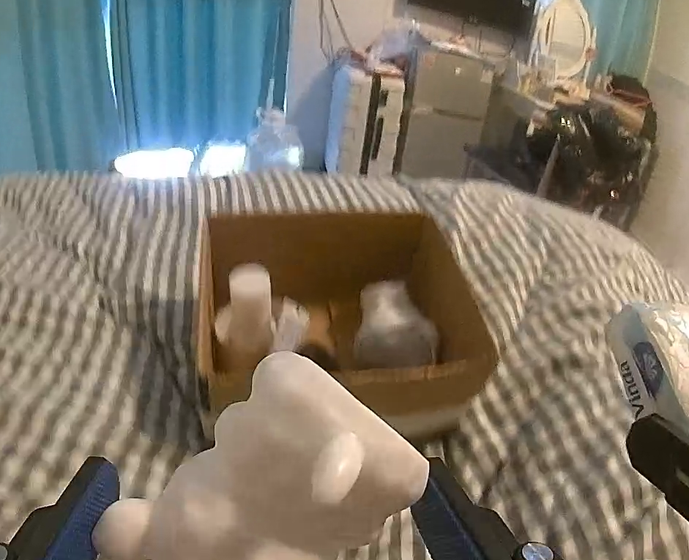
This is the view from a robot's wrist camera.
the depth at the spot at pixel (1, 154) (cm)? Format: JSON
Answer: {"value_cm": 101.5}
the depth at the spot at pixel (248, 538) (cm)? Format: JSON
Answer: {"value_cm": 7.4}
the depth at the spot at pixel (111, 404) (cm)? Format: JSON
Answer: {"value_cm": 29.1}
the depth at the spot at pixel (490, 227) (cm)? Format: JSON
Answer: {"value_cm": 57.8}
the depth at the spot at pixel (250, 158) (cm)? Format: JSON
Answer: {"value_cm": 177.7}
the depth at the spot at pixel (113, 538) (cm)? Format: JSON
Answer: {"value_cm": 7.4}
